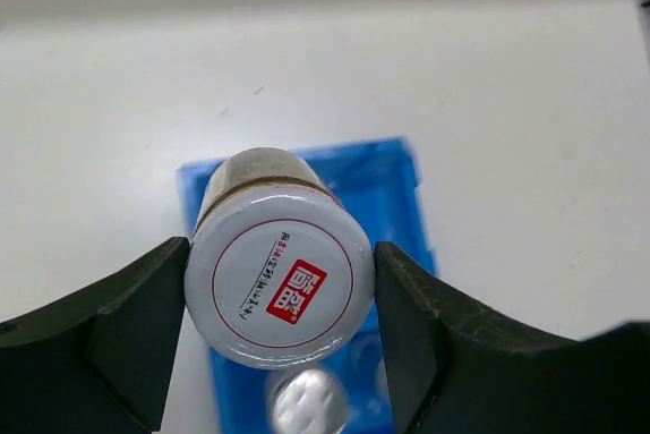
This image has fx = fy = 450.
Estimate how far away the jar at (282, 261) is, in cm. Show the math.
Real size ≈ 5.8 cm
Endpoints: (193, 240), (372, 284)
Apparent size = √((372 - 193)² + (284 - 240)²) = 184 px
Distance = focal length × real size / apparent size = 450 × 5.8 / 184 = 14.2 cm
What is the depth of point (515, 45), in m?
0.578
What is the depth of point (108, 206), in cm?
46.8
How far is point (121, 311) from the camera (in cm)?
9.3
